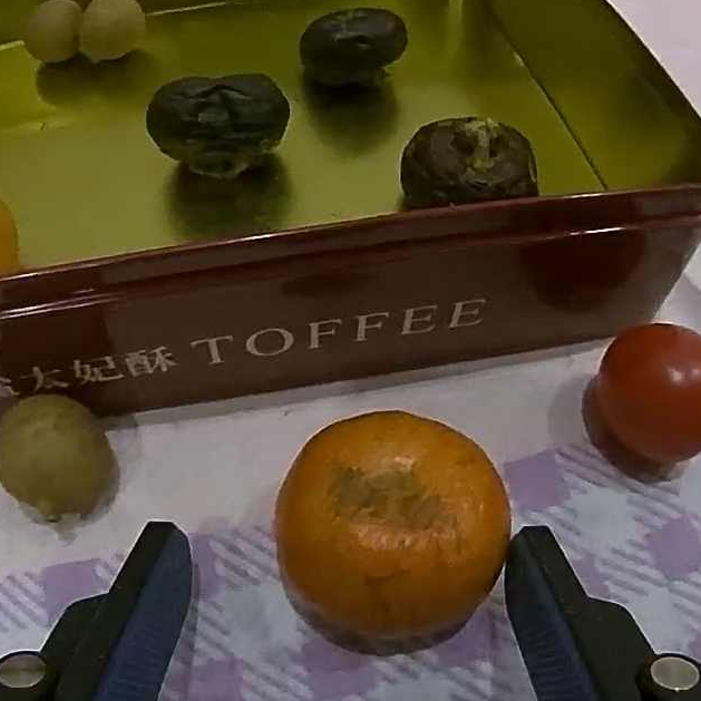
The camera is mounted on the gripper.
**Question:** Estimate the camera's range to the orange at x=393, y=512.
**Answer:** 10.9 cm

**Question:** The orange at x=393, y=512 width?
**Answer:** 4.0 cm

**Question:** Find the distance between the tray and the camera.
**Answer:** 11.8 cm

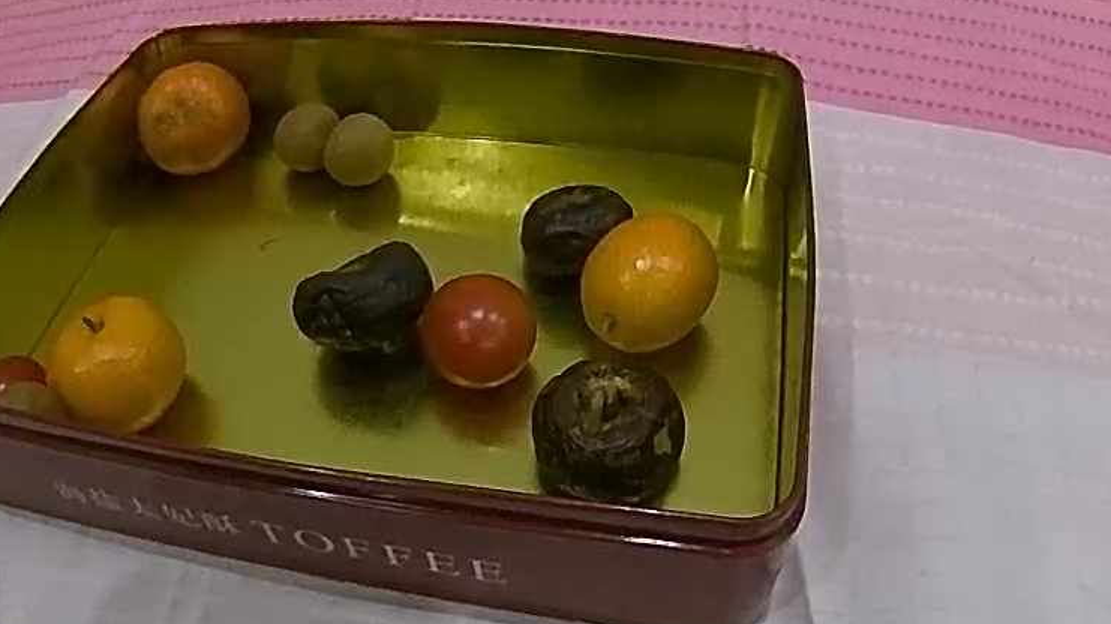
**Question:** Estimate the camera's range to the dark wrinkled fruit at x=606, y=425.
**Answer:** 22.3 cm

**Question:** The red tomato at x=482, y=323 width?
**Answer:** 3.2 cm

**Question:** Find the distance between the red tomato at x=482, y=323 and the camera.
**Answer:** 24.2 cm

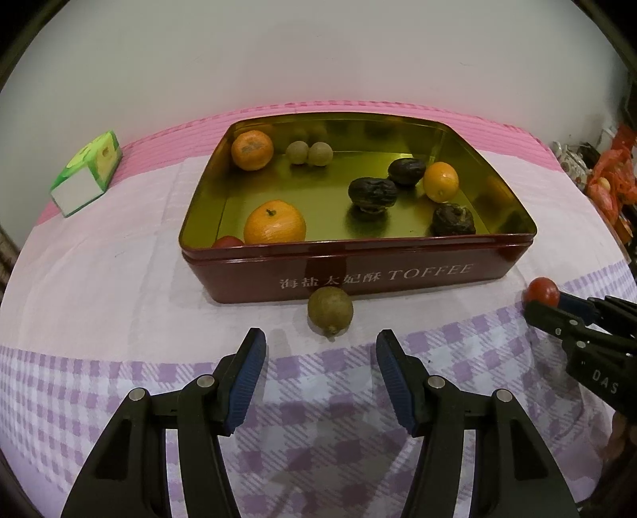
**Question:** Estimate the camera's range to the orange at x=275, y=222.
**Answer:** 14.5 cm

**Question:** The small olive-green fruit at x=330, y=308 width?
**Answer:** 2.5 cm

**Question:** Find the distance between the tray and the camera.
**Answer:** 11.6 cm

